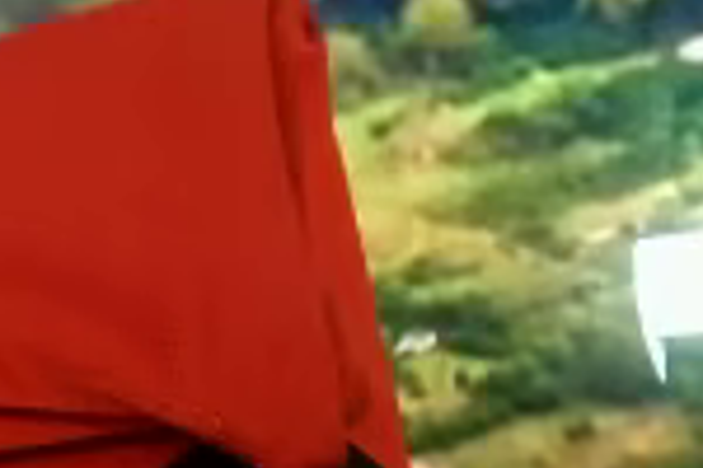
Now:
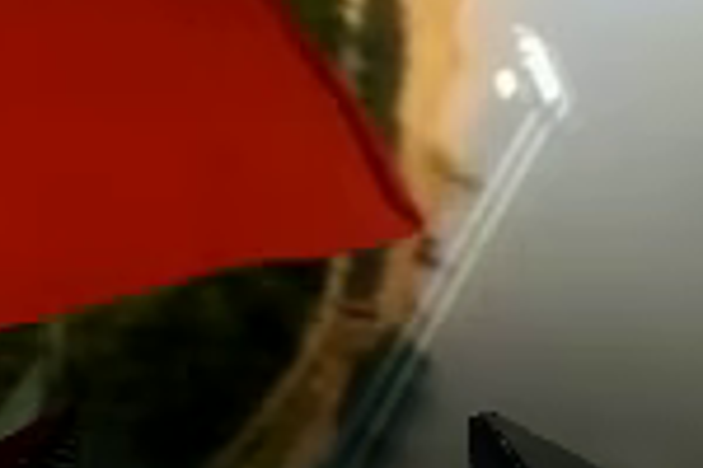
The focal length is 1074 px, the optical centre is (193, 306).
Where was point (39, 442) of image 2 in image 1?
on the gripper
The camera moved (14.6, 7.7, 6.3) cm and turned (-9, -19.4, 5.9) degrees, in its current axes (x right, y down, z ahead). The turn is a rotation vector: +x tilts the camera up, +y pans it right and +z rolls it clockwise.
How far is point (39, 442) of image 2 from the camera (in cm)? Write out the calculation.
Match in image 1: it moves with the camera, so can't triangulate
Depth: about 15.9 cm
